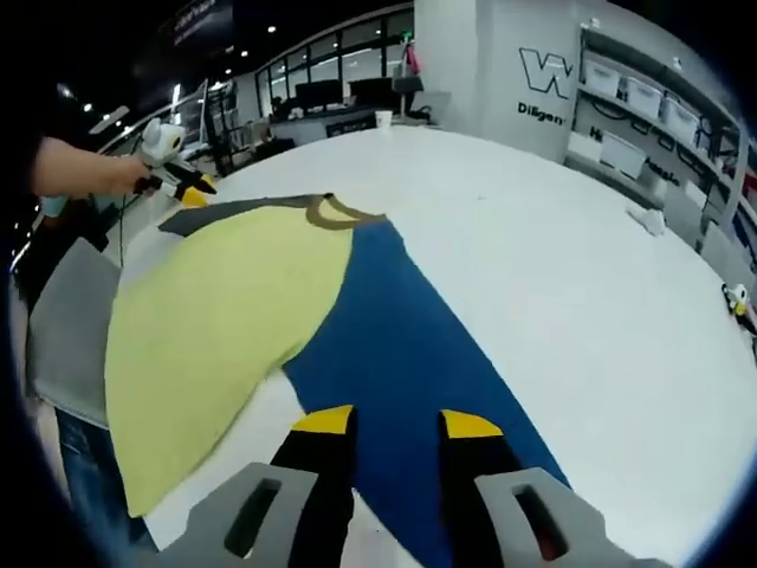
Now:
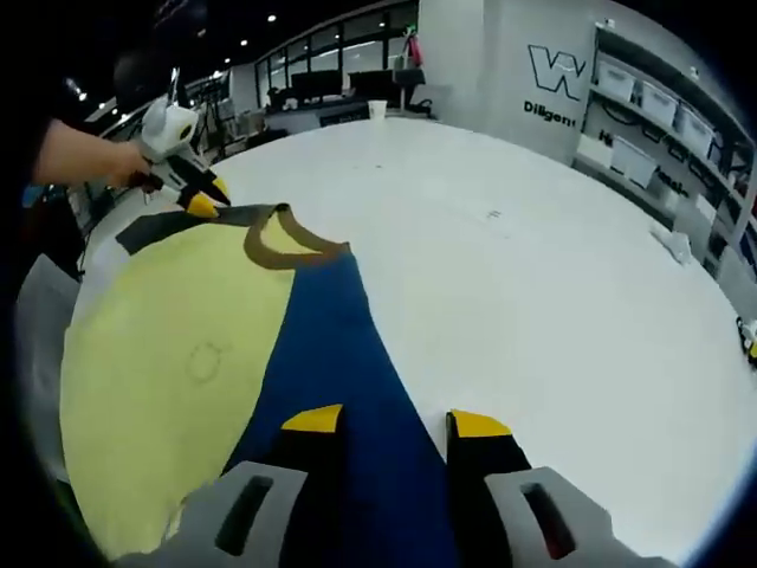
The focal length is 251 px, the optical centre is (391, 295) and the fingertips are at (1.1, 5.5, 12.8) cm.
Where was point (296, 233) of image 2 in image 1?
[344, 210]
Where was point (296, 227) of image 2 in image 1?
[343, 207]
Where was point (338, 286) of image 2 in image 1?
[384, 246]
